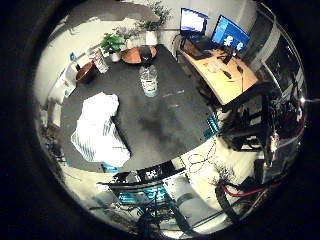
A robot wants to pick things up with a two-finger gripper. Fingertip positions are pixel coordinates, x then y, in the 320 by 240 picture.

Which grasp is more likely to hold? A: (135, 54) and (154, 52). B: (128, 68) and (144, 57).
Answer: A

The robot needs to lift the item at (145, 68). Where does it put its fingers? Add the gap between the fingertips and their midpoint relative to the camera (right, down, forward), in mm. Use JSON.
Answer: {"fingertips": [[137, 60], [155, 57]], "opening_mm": 58, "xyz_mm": [-70, -131, 204]}

